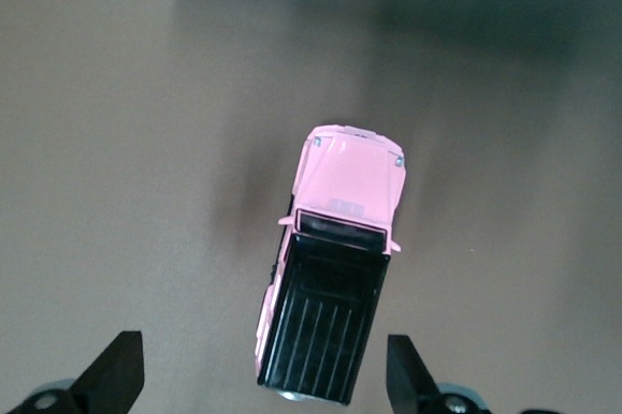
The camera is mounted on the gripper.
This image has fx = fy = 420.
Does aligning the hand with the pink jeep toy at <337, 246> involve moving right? Yes
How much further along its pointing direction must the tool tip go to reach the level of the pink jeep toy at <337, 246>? The pink jeep toy at <337, 246> is 0.6 in ahead.
